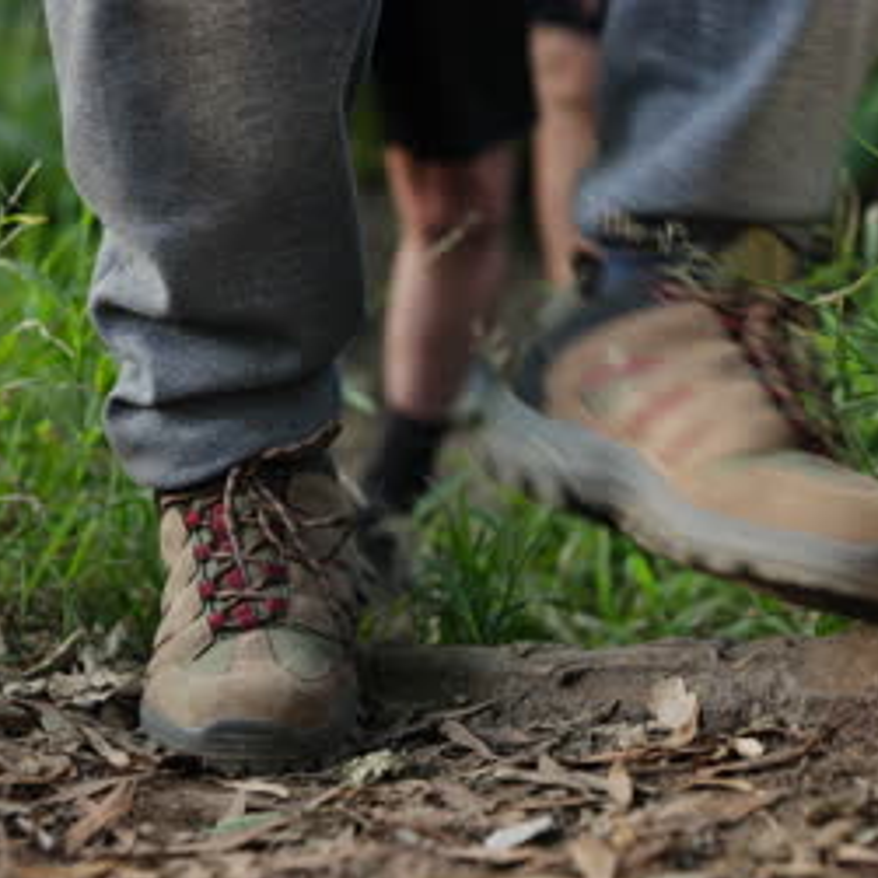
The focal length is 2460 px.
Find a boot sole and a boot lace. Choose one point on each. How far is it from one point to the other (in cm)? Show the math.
Boot sole: pixel (690, 526), depth ~ 132.6 cm
Boot lace: pixel (267, 547), depth ~ 144.4 cm
Gap across the image ~ 24.3 cm
Depth gap = 144.4 - 132.6 = 11.8 cm
Distance = sqrt(gap across the image**2 + depth gap**2) = sqrt(24.3**2 + 11.8**2) = 27.0 cm
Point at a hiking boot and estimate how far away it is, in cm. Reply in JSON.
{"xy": [708, 445], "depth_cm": 135.1}
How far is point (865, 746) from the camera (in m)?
1.332
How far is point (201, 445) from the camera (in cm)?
142.6
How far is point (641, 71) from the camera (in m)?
1.408
